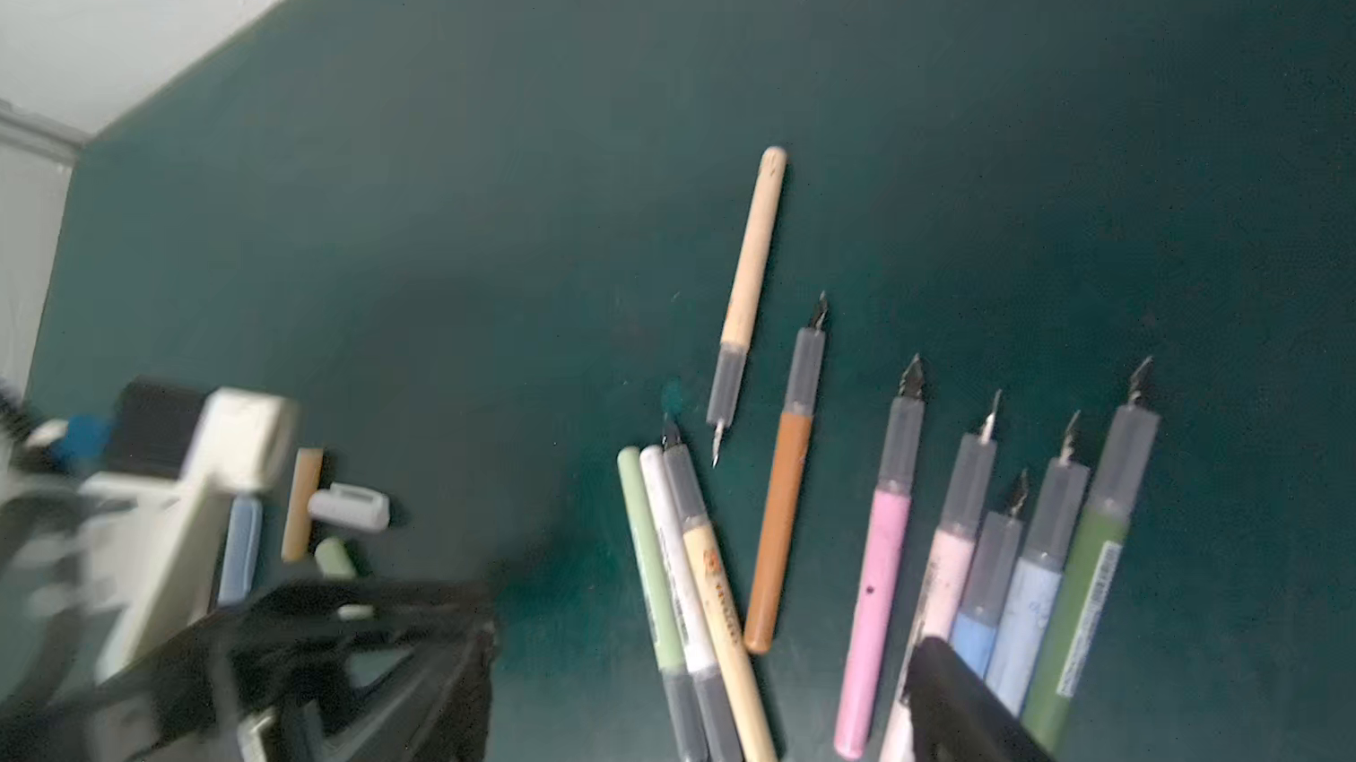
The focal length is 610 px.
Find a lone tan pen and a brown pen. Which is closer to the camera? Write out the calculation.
Lone tan pen: pixel (749, 287), depth: about 24.5 cm
Brown pen: pixel (777, 529), depth: about 21.9 cm
Compare the depths: 21.9 < 24.5
Closer: brown pen
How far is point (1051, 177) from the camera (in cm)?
21.0
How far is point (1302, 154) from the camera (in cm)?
17.9
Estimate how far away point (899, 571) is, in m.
0.204
